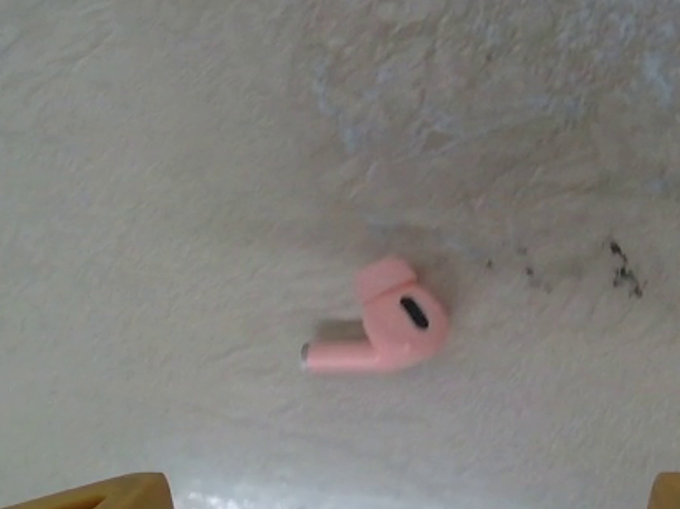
**Question:** Estimate the camera's range to the spot at (68, 81).
A. 85 mm
B. 153 mm
**Answer:** B. 153 mm

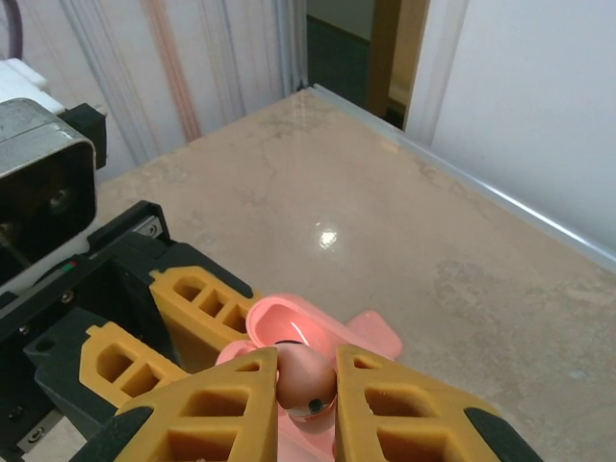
**Question:** Estimate the camera's range to the spot at (478, 282).
A. 264 mm
B. 460 mm
**Answer:** B. 460 mm

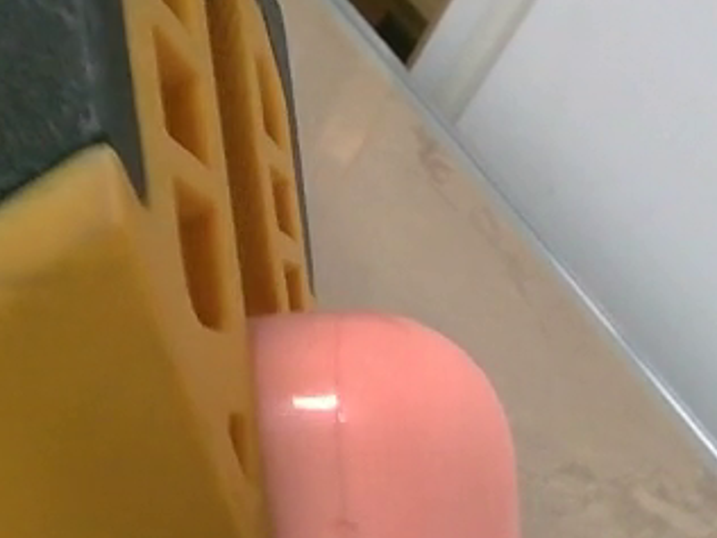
**Question:** Estimate the camera's range to the spot at (493, 375).
A. 499 mm
B. 345 mm
C. 238 mm
D. 723 mm
**Answer:** A. 499 mm

